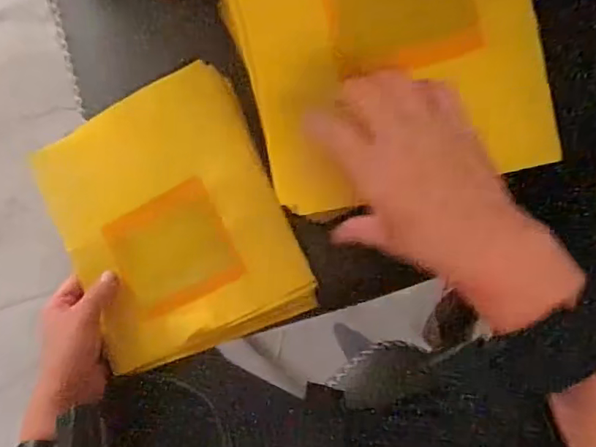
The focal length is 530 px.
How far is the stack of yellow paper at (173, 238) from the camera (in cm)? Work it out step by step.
Opposite edges: (123, 100), (220, 345)
Real span ~ 23.4 cm
Apparent span = sqrt((220 - 123)**2 + (345 - 100)**2) = 264 px
Distance from the camera = focal length * real span / apparent span = 530 * 23.4 / 264 = 47.0 cm
